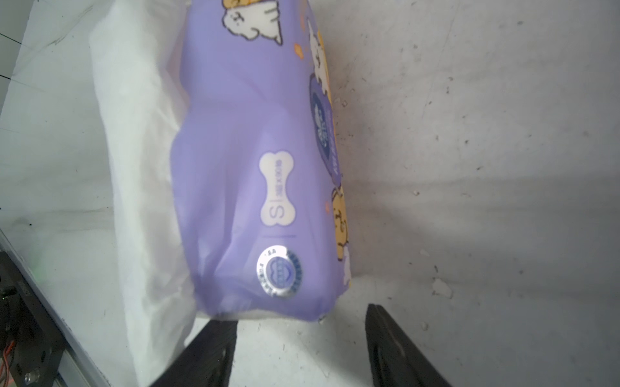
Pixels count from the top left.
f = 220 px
Tell me the distance between the spot at [497, 161] and the purple pack at [248, 151]. Give it in centimetres. Leave out the unit.
=> 10.8
Quick one: the purple pack at [248, 151] or the spot at [79, 237], which is farther out from the camera?
=> spot at [79, 237]
Report the depth value at the spot at [396, 282]. Give it in centimetres. Leave out the unit.
=> 10.7
From where this photo was taken, how far away is the spot at [497, 161]? Give it in centimetres. Leave out the unit.
=> 9.7
Which one is farther, camera-wise: the spot at [218, 47] or the spot at [473, 273]?
=> spot at [473, 273]
Give the depth of the spot at [243, 204] relative to the camera. Give it in centimetres. Leave out the unit.
=> 6.9
Measure the straight-line distance from the spot at [245, 150] to the spot at [473, 273]. Give it in centimetres. Leave out the unit.
=> 10.8
